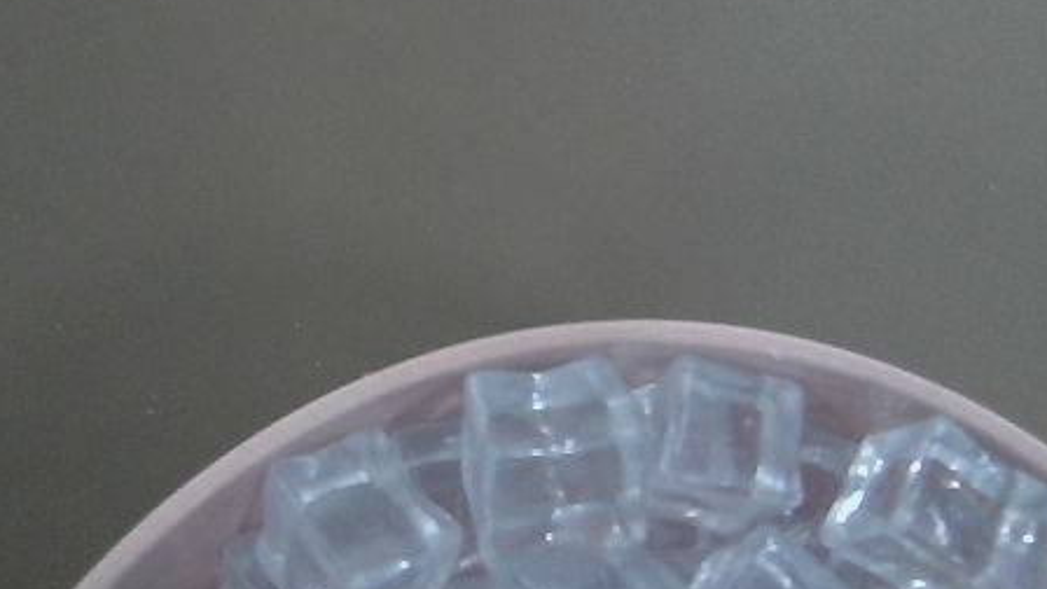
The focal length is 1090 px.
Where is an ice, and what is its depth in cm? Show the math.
Position in the image: (931, 513)
Endpoints: (852, 463), (1040, 580)
Span in pixels = √((1040 - 852)² + (580 - 463)²) = 221 px
Physical span ≈ 3.1 cm
Depth = focal length × physical span / span in pixels = 1090 × 3.1 / 221 = 15.3 cm
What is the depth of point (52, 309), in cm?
25.2
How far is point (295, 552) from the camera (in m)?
0.153
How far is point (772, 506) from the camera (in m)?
0.159
